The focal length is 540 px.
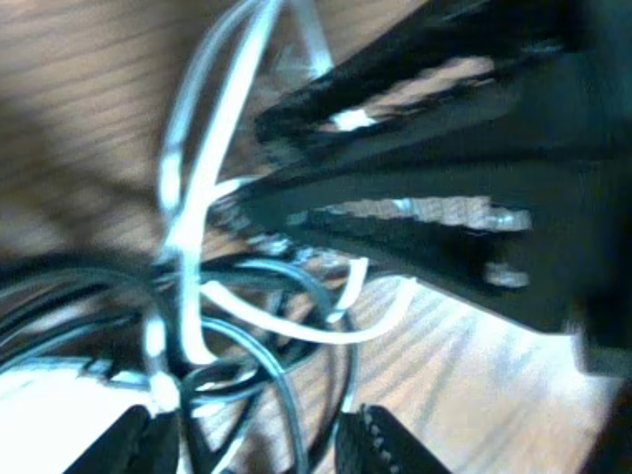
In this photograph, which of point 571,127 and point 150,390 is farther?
point 150,390

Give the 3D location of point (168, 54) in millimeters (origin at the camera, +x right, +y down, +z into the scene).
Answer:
(-42, -52, 149)

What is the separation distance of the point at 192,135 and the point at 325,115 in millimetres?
43

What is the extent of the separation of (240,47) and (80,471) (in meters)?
0.136

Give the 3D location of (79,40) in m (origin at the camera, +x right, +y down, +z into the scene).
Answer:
(-0.059, -0.049, 0.130)

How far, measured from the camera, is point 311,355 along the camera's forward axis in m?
0.194

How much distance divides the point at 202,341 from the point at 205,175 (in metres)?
0.048

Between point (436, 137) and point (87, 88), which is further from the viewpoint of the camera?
point (87, 88)

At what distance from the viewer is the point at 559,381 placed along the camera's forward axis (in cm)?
37.6

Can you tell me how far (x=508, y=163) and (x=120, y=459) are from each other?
0.072 meters

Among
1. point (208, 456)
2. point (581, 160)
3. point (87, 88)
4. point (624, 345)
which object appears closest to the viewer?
point (581, 160)

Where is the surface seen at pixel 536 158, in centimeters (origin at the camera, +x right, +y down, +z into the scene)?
(3.3, -1.2, 8.6)

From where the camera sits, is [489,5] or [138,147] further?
[138,147]

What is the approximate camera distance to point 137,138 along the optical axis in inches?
5.62

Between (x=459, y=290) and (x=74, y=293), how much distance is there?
0.309ft

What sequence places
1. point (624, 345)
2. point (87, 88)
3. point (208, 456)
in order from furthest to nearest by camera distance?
point (208, 456)
point (87, 88)
point (624, 345)

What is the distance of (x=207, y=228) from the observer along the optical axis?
0.160 metres

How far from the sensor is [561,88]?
3.39 inches

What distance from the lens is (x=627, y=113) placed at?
8.1 centimetres

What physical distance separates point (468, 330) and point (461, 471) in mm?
73

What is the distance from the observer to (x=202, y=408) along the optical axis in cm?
16.1

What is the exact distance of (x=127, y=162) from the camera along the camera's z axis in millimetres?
140

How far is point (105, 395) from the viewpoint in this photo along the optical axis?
138 mm
